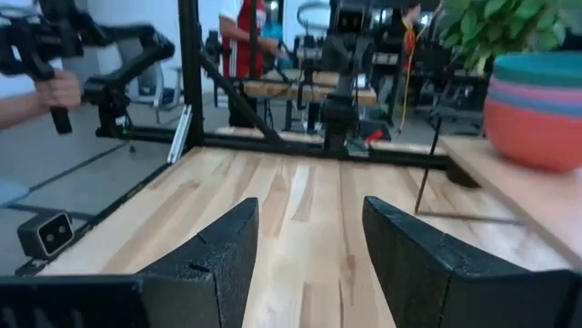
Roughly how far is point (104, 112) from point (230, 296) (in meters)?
0.869

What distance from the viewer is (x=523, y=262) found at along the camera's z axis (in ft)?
1.369

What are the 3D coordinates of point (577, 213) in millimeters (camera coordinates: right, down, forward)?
(255, 44, 259)

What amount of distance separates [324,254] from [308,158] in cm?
35.5

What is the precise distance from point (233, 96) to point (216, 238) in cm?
68.0

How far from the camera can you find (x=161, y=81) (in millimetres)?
2912

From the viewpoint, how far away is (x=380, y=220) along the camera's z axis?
91 millimetres

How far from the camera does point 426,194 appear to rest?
59.9 cm

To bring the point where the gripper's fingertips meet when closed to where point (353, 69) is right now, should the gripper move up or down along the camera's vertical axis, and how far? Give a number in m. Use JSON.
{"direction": "up", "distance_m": 0.166}

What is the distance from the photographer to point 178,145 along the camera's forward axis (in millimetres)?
696

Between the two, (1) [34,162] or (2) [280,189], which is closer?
(2) [280,189]

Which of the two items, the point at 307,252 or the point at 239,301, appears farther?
the point at 307,252

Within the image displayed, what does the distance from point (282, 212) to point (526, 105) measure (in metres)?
0.362

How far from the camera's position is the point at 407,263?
0.077m

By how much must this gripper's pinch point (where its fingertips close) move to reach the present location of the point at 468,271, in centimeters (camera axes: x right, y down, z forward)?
(2.6, 0.3, -5.0)

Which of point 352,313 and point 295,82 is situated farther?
point 295,82

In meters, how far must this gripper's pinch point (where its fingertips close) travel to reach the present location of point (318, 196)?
0.465

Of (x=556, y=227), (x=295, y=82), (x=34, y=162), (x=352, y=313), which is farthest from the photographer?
(x=34, y=162)

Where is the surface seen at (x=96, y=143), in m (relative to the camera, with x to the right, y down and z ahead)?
(-1.980, -0.212, 3.056)

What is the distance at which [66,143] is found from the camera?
300.1 cm

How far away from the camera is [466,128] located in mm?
3964

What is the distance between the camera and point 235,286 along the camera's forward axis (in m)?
0.072

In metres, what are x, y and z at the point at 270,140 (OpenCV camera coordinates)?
(-0.044, -0.059, 0.753)

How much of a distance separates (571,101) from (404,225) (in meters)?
0.330

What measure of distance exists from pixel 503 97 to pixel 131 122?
2.782ft

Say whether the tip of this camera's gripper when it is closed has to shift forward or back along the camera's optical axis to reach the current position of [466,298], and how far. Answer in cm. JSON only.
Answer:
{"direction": "back", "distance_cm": 5.3}

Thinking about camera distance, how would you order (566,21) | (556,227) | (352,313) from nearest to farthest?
(556,227) < (352,313) < (566,21)
